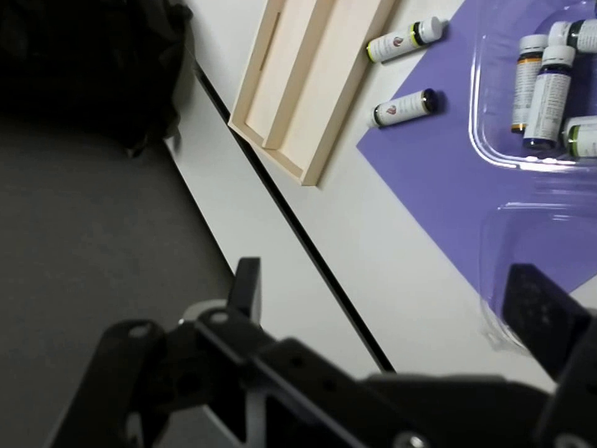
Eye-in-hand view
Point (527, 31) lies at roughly 397 millimetres from the camera.
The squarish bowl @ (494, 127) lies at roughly 422 millimetres from the camera.
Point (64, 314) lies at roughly 579 millimetres from the camera.
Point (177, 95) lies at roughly 819 millimetres from the camera.
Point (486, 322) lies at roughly 440 millimetres from the camera.
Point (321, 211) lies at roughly 585 millimetres from the camera.
